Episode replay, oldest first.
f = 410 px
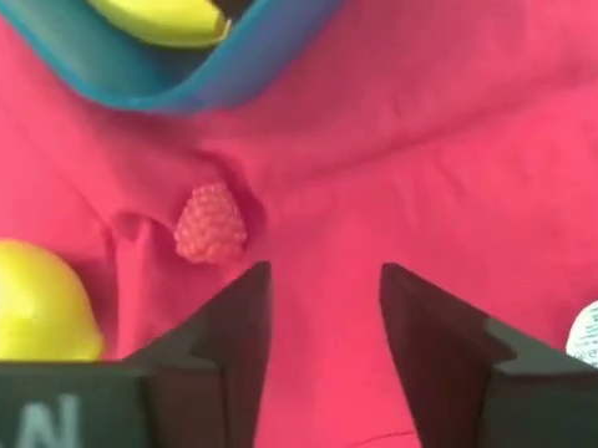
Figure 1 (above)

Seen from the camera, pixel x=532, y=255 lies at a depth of 13.3 cm.
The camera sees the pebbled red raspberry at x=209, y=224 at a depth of 13.4 cm.
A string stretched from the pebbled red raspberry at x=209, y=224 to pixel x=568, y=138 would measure 11.9 cm.
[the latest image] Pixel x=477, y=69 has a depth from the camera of 12.8 cm.
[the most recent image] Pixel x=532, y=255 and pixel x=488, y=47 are 6.9 cm apart.
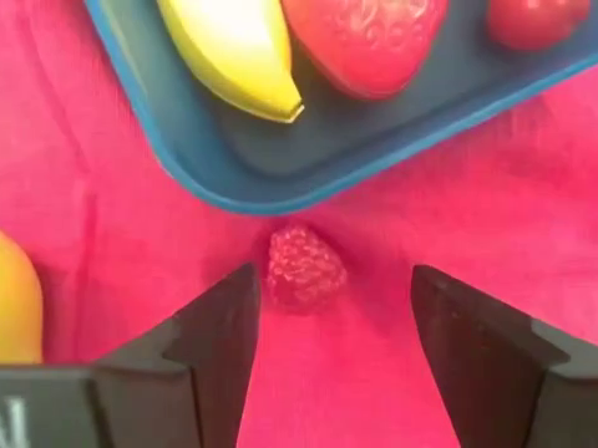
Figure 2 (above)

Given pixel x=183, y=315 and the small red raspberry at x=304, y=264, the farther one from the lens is the small red raspberry at x=304, y=264.
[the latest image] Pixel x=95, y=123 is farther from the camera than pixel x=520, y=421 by 5.9 cm.
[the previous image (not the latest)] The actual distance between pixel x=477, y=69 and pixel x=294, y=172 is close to 6.7 cm.
